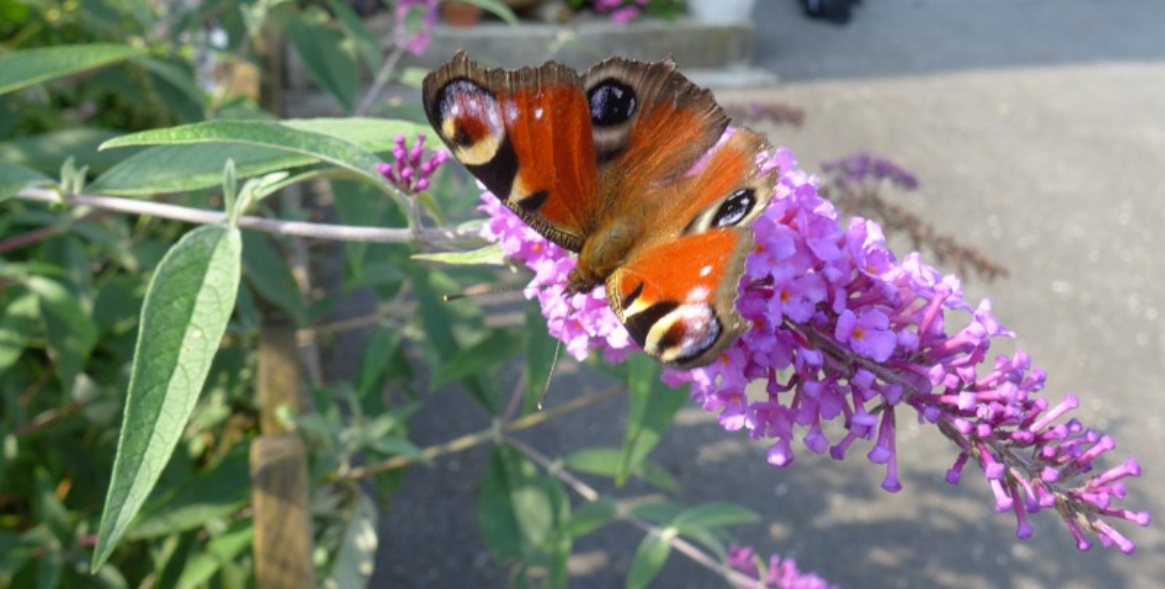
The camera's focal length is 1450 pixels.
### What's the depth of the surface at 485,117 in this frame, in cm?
20.3 cm

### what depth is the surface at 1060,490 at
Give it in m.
0.192 m

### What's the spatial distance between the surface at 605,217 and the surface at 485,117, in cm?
2.5 cm

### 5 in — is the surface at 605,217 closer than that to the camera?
no

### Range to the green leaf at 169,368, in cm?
20.5 cm

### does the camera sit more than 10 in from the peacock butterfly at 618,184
no

